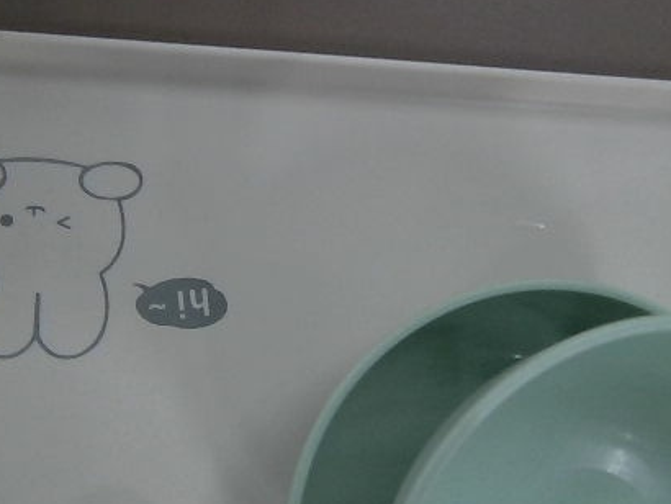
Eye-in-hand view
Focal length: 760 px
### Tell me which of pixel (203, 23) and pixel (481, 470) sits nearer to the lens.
pixel (481, 470)

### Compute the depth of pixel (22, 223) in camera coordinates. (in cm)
23.5

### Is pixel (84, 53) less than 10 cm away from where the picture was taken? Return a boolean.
false

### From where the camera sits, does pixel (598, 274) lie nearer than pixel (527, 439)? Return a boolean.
false

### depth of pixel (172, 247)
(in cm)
24.0

